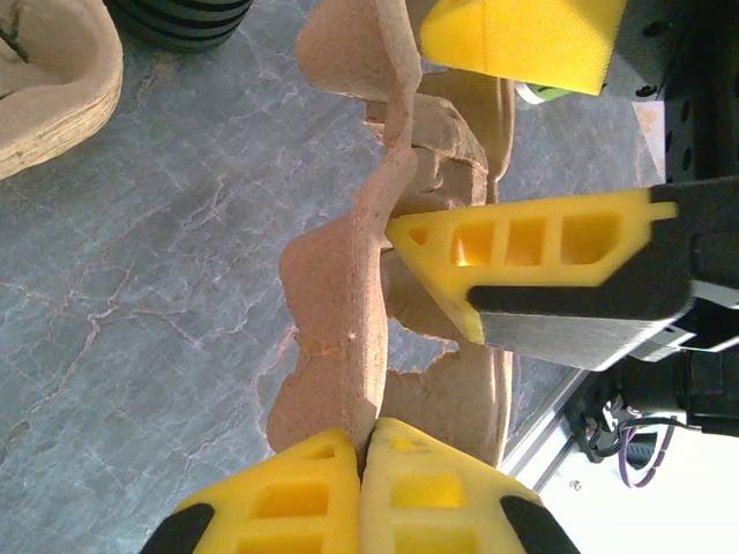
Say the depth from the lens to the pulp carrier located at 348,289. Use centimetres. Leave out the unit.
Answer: 8.5
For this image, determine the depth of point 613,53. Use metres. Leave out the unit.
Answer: 0.134
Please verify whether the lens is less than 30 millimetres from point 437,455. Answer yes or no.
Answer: No
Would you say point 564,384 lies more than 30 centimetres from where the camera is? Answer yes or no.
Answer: Yes
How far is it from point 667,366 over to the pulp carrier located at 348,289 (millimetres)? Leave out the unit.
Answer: 449
